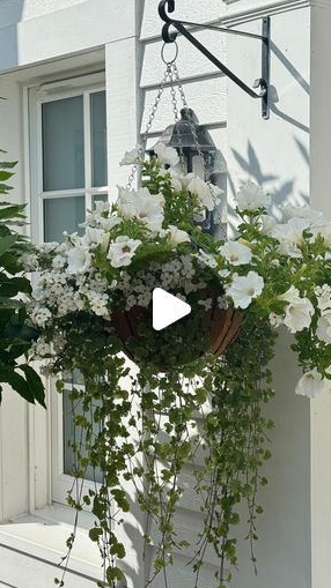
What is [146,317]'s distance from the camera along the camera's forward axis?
2304 millimetres

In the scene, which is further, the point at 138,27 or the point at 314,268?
the point at 138,27

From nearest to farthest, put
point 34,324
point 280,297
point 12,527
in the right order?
point 280,297 → point 34,324 → point 12,527

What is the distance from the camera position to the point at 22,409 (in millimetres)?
3793

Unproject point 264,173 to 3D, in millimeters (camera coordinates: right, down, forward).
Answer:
(254, -309, 2566)

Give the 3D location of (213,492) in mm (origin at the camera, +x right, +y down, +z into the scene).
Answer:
(127, 527, 2633)

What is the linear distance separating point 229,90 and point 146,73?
507 mm

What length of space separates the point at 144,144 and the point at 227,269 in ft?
3.48

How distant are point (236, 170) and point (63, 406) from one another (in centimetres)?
147

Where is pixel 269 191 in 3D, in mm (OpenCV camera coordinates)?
(264, -262, 2542)

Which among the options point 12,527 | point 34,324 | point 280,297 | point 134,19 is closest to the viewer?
point 280,297

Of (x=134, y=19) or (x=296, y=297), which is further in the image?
(x=134, y=19)

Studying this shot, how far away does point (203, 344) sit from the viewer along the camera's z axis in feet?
7.48

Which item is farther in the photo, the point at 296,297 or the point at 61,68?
the point at 61,68

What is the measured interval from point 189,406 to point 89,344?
0.29m

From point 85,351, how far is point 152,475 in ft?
1.23

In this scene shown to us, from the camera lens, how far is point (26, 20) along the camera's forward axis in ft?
11.8

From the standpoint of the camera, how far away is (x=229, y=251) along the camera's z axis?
2.15 meters

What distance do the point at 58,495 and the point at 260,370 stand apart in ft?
5.15

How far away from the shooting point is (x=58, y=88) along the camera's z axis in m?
3.67

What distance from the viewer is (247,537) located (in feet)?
8.38

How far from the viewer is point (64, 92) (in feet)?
12.0

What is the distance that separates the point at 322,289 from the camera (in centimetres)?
215
